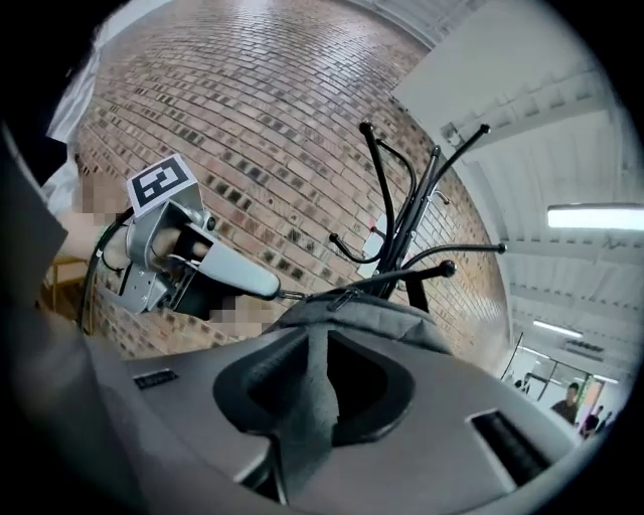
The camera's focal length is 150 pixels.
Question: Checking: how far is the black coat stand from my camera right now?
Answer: About 26 cm

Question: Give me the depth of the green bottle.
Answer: I can't see the green bottle here.

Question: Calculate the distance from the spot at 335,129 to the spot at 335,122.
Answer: About 5 cm

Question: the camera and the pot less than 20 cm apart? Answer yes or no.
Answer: This image doesn't seem to have a pot in it.

